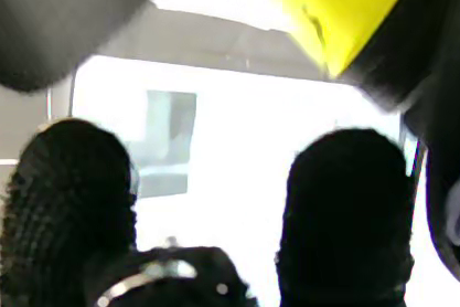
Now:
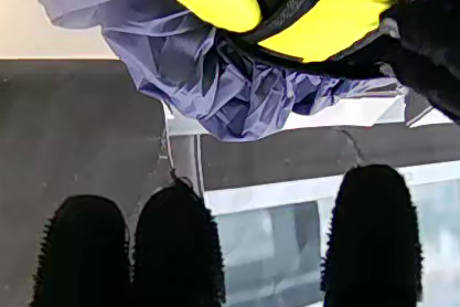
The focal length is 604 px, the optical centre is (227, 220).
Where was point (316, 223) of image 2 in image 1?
[191, 115]
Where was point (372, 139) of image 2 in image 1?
[267, 43]
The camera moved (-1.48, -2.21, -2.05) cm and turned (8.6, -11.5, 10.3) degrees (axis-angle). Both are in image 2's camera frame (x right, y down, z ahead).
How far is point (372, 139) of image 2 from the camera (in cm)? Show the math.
Match in image 1: (267, 43)
Lens distortion: small
Corrected for the turn = (267, 43) rotated by (-8.6, 11.5, -10.3) degrees = (364, 119)
Disparity in y = 119 - 139 = -20 px
Pixels from centre = 119 - 220 = -101 px
Depth = (focal length × move down - pixels from centre × move ahead) / disparity = (604 × (-2.21) - (-101) × (-2.05)) / (-20) = (-1334.84 - 207.05) / (-20) = -1541.89 / (-20) = 77.1 cm
